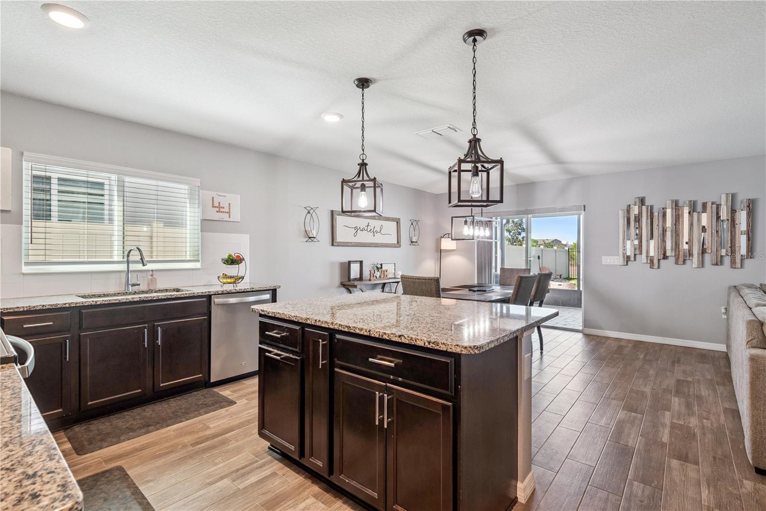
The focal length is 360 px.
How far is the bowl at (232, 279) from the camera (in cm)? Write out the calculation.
Edges: (217, 276), (243, 279)
Actual size ≈ 26.5 cm
Size in pixels = √((243 − 217)² + (279 − 276)²) = 26 px
Depth = focal length × actual size ÷ size in pixels = 360 × 26.5 ÷ 26 = 366.9 cm
